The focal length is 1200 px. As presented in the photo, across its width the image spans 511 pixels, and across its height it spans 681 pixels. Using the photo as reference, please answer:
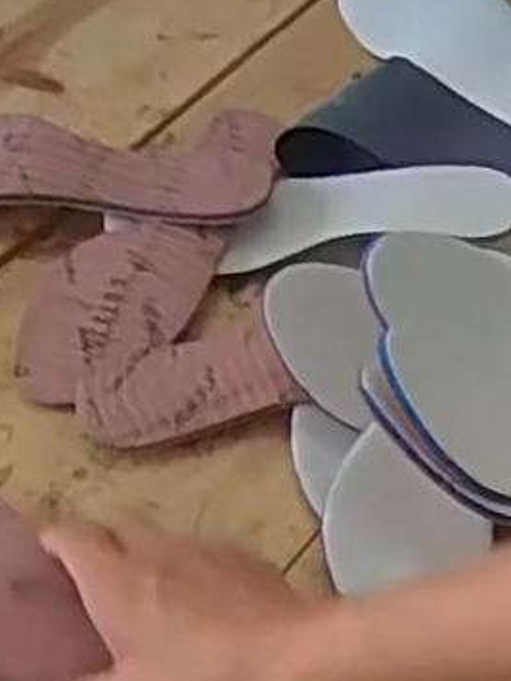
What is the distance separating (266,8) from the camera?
83.1 centimetres

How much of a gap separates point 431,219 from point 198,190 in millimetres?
130

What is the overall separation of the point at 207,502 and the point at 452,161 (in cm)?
25.4

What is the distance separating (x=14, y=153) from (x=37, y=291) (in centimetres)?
8.4

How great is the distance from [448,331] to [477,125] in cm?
22.0

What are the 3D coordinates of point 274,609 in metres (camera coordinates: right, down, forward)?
(0.007, 0.094, 0.412)

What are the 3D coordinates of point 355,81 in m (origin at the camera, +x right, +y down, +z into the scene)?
(0.064, -0.163, 0.771)

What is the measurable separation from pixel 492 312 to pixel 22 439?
244 mm

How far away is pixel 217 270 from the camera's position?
666 mm

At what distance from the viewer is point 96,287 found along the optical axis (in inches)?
25.32

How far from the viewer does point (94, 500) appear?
1.930 feet

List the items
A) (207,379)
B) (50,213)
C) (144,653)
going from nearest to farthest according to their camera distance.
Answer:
(144,653)
(207,379)
(50,213)

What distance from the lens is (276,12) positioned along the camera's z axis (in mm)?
830

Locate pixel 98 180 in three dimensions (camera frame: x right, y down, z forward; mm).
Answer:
(-86, -87, 678)

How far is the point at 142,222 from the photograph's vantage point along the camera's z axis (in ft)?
2.194

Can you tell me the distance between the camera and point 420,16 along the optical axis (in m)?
0.805

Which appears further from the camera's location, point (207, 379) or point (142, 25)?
point (142, 25)

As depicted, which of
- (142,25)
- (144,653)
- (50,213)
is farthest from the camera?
(142,25)

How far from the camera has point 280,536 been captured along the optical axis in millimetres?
571

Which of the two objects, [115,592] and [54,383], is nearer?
[115,592]

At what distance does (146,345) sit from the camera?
625 mm

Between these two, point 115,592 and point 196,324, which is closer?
point 115,592

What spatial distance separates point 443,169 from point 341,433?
17.6 cm
